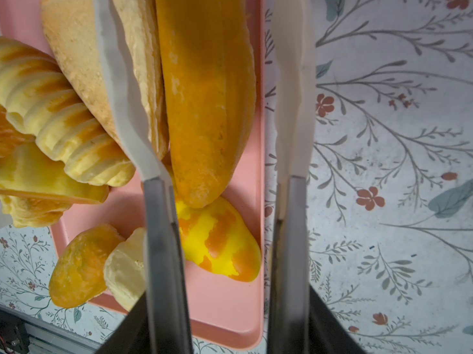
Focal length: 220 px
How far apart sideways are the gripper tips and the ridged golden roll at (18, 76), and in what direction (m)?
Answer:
Left by 0.154 m
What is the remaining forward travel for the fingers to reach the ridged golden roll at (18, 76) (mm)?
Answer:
107 mm
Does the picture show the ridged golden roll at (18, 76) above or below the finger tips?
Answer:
Above
